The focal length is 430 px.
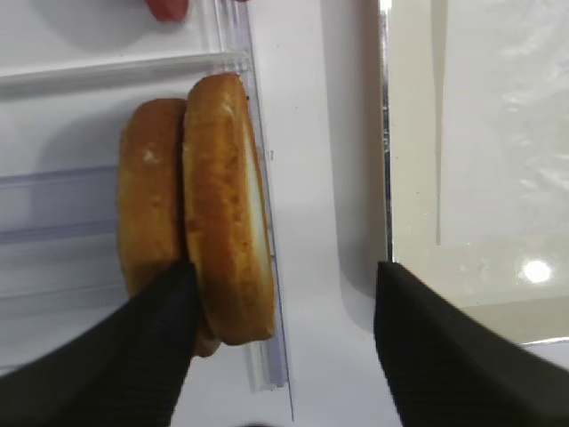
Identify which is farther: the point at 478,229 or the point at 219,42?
the point at 478,229

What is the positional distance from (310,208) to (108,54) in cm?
12.2

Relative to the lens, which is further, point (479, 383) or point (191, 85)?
point (191, 85)

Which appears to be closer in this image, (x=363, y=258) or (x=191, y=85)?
(x=191, y=85)

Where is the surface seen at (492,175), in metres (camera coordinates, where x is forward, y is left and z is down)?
(0.225, -0.106, -0.009)

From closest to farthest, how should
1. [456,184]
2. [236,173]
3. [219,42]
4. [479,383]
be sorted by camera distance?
[479,383], [236,173], [219,42], [456,184]

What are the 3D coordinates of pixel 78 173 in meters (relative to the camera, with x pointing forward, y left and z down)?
(0.219, 0.103, -0.010)

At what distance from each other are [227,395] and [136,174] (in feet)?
0.611

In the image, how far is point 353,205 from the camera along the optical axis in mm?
229

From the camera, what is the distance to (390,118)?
0.214 m

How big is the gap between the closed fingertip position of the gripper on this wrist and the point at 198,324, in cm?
2.6

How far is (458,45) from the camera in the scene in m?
0.205

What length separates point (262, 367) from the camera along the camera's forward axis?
0.258m

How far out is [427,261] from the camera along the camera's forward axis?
9.35 inches

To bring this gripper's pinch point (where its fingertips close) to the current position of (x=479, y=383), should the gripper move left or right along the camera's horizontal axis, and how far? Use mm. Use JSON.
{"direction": "right", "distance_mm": 27}

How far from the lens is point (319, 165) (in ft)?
0.729

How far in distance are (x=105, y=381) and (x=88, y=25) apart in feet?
0.592

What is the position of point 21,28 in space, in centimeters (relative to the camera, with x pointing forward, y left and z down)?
(19.8, 11.9, -7.5)

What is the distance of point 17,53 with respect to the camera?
0.661ft

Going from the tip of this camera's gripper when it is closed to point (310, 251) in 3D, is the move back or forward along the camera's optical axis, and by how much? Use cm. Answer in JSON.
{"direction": "forward", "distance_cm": 11.5}

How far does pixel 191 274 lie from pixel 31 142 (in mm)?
149

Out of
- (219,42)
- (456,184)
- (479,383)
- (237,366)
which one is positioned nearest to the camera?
(479,383)

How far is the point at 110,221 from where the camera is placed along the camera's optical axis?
0.227m

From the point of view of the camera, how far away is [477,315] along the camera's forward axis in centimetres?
24.8

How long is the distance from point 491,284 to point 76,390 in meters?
0.233

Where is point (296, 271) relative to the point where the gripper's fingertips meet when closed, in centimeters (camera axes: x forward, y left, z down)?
(11.9, -0.5, 1.5)

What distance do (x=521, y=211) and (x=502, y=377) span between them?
0.626 ft
